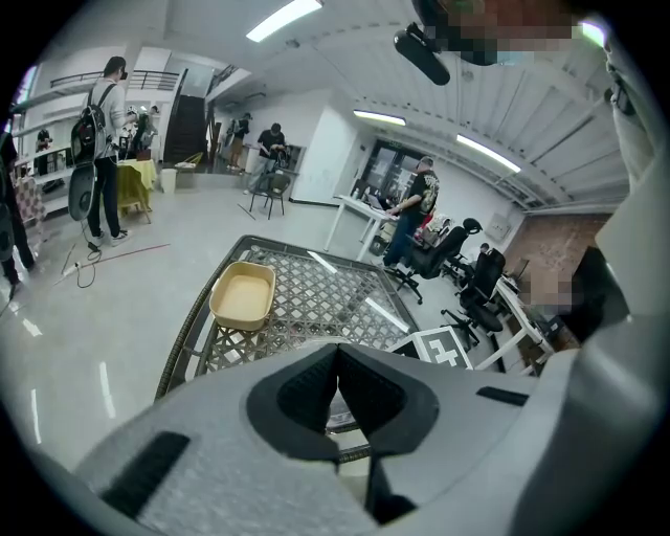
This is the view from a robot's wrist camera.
Please report the distance between the lens and the spot at pixel <342, 206>. Report lengths in meters. A rough figure will do. Reply in plain English. Approximately 1.8 meters.
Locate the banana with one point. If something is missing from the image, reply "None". None
Locate the tan tub and estimate the distance from the camera (meters). If something is missing from the image, reply "None". <243, 294>, 0.3 meters
